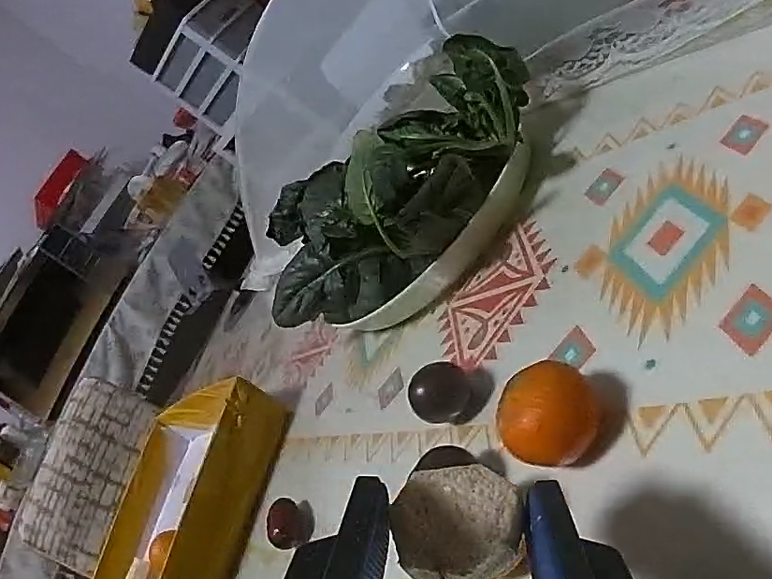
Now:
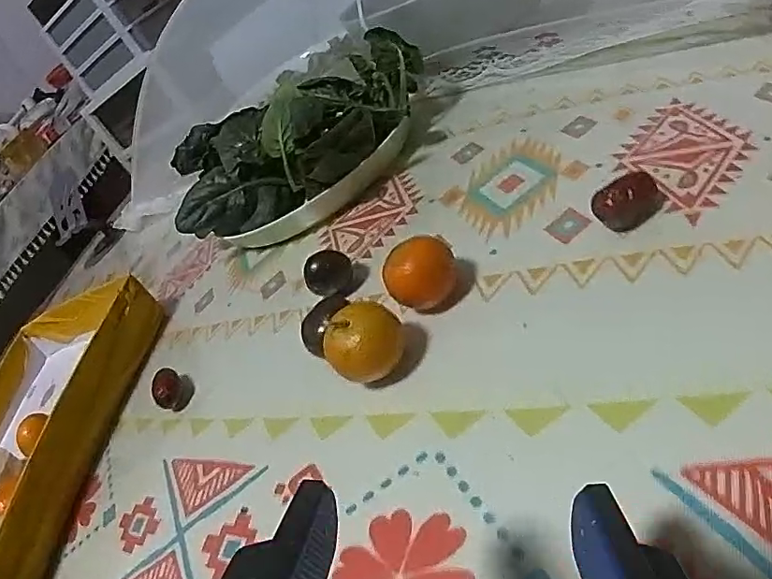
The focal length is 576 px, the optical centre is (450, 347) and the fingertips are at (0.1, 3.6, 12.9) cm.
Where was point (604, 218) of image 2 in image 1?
out of view
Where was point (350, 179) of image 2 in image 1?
[461, 242]
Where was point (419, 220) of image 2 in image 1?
[552, 300]
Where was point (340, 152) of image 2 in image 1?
[438, 216]
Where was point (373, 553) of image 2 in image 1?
out of view
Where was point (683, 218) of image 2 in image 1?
out of view
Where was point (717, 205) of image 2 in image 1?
out of view
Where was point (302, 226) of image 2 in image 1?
[420, 303]
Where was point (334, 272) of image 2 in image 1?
[447, 395]
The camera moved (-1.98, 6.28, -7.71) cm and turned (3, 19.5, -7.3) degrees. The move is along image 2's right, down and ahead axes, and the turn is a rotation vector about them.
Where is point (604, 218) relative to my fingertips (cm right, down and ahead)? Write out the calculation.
In image 1: out of view, so can't triangulate
Depth ≈ 23.0 cm
Right of the camera ≈ 6.4 cm
Down from the camera ≈ -5.4 cm
From the fingertips = (right, down, depth) - fingertips = (6.4, -5.4, 23.0) - (0.1, 3.6, 12.9) = (6.3, -9.0, 10.1) cm
Would closing now pinch that exact spot? no
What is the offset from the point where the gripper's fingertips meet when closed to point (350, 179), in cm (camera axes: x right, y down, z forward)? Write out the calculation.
In image 1: (461, 242)
Lens distortion: too large to triangulate
Depth ≈ 34.0 cm
Right of the camera ≈ -6.2 cm
Down from the camera ≈ -10.3 cm
From the fingertips = (right, down, depth) - fingertips = (-6.2, -10.3, 34.0) - (0.1, 3.6, 12.9) = (-6.3, -13.9, 21.1) cm
Would closing now pinch that exact spot? no
